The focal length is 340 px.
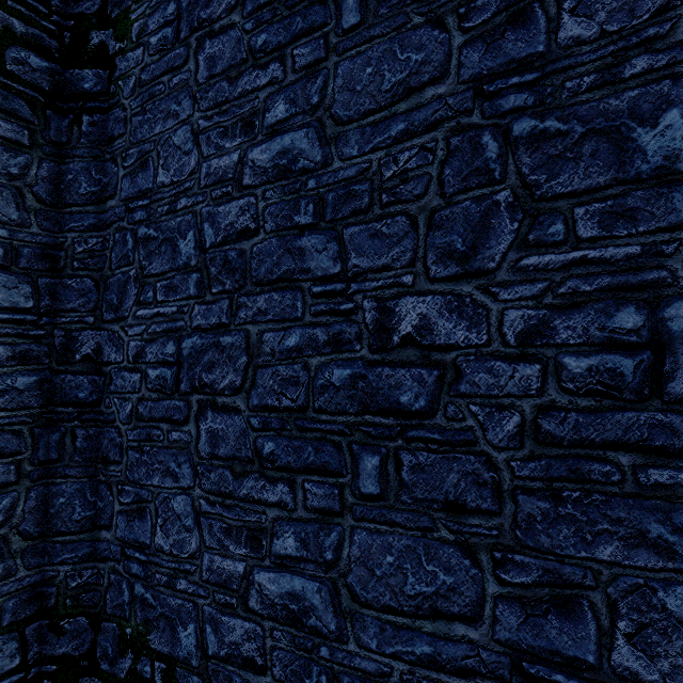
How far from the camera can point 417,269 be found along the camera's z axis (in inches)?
91.7

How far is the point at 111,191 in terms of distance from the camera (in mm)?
3785

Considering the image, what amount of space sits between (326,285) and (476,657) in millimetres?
2574

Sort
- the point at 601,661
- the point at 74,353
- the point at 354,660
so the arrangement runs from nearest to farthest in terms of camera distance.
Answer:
the point at 601,661 < the point at 354,660 < the point at 74,353

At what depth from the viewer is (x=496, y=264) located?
213 centimetres

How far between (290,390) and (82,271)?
2919 mm

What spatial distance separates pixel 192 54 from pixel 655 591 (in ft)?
17.6

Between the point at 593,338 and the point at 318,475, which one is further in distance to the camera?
the point at 318,475

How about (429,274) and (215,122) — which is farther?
(215,122)

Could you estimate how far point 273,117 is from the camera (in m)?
2.91

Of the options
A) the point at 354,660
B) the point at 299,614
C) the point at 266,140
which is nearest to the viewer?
the point at 354,660

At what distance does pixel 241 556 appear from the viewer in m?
2.80

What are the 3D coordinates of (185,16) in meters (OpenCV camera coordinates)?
(-1.58, -3.28, 3.44)

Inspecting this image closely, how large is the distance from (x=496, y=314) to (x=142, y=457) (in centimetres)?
342

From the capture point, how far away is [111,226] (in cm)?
375

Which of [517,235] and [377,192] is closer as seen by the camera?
[517,235]

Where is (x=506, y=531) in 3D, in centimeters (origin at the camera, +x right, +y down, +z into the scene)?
(98, 113, 203)

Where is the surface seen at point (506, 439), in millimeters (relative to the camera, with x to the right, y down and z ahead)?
(991, 587, 2053)

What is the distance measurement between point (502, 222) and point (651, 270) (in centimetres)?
81

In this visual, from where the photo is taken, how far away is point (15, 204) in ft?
11.7

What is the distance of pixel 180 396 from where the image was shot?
318 cm

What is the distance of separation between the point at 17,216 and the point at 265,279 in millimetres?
2948

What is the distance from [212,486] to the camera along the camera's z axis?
2963 mm
